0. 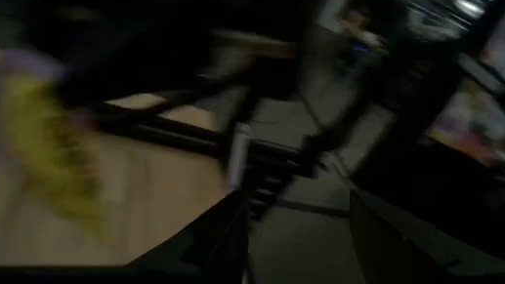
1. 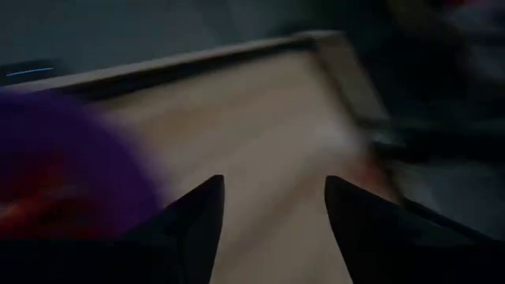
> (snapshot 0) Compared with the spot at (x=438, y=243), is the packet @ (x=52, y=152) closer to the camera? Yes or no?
No.
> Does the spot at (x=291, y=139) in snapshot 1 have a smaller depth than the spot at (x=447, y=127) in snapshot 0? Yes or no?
Yes.
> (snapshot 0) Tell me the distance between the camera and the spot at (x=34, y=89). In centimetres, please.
15.1 centimeters.
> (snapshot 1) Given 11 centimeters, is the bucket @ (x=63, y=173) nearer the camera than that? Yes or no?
No.
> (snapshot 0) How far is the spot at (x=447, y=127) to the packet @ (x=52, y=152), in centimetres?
236.2 centimeters.
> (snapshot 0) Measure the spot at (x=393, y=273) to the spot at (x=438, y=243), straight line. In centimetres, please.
1.4 centimeters.
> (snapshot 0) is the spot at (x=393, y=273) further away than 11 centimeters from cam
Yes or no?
No.
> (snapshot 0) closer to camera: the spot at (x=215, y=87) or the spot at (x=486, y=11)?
The spot at (x=215, y=87).
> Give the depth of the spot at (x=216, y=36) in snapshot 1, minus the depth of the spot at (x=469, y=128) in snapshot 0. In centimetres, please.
-31.0 centimeters.
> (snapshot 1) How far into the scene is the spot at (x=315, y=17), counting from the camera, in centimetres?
253.1 centimeters.
